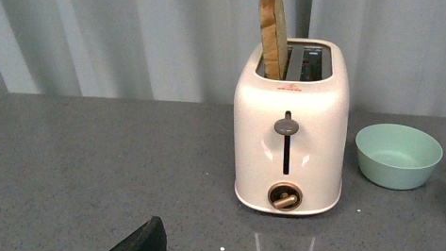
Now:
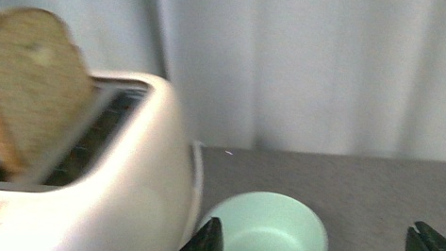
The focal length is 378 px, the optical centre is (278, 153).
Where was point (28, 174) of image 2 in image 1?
[289, 79]
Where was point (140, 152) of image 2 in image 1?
[344, 72]
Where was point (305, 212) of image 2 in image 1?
[419, 134]
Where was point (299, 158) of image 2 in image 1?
[393, 118]
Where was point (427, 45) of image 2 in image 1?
out of view
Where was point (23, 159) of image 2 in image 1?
[281, 73]
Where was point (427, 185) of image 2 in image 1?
out of view
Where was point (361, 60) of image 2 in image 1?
[445, 39]
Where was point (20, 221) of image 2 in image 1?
[313, 88]
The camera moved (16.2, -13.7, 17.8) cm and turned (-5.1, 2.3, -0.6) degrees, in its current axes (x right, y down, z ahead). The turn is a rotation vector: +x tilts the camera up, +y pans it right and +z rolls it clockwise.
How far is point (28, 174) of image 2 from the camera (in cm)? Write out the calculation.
Match in image 1: (289, 79)
Lens distortion: small
With the camera's turn undone = (289, 79) rotated by (5.1, -2.3, 0.6) degrees = (275, 43)
Parallax in x = 275 − 28 = 247 px
Pixels from centre = 275 − 278 = -3 px
Depth = (focal length × move right − pixels from centre × move ahead) / parallax = (378 × 16.2 − (-3) × 17.8) / 247 = (6123.6 − (-53.4)) / 247 = 6177 / 247 = 25.0 cm
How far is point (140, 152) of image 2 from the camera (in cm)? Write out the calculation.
Match in image 1: (344, 72)
Lens distortion: small
With the camera's turn undone = (344, 72) rotated by (5.1, -2.3, 0.6) degrees = (331, 37)
Parallax in x = 331 − 140 = 191 px
Pixels from centre = 331 − 278 = 53 px
Depth = (focal length × move right − pixels from centre × move ahead) / parallax = (378 × 16.2 − 53 × 17.8) / 191 = (6123.6 − 943.4) / 191 = 5180.2 / 191 = 27.1 cm
